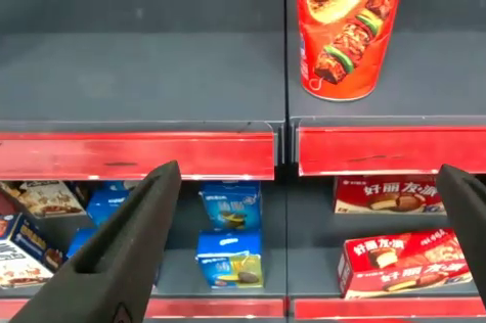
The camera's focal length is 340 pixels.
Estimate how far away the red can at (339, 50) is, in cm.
28.7
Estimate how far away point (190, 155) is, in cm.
28.8
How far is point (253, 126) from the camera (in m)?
0.29
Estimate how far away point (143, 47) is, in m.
0.35
